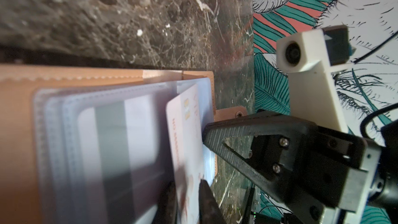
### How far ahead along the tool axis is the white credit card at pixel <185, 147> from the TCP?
17 millimeters

